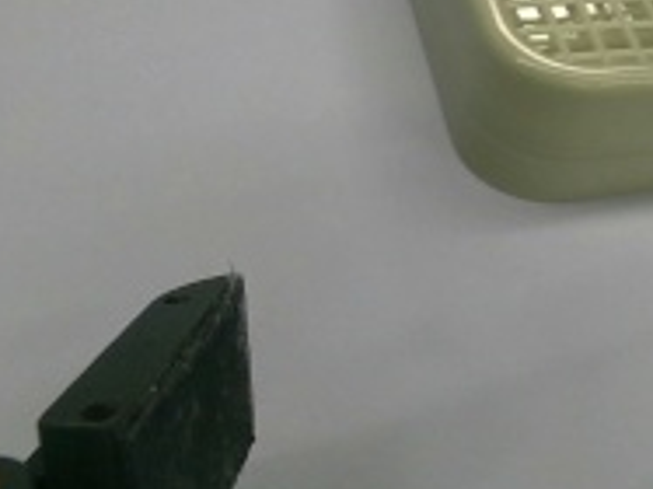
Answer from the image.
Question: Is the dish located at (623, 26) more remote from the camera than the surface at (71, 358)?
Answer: Yes.

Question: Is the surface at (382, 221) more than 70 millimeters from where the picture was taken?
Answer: Yes.

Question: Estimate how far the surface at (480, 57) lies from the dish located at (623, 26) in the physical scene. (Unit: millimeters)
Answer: 46 millimeters.

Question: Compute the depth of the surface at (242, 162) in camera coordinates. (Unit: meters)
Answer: 0.172 meters.

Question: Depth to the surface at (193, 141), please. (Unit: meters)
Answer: 0.175 meters.

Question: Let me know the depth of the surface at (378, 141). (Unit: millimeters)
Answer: 175 millimeters.

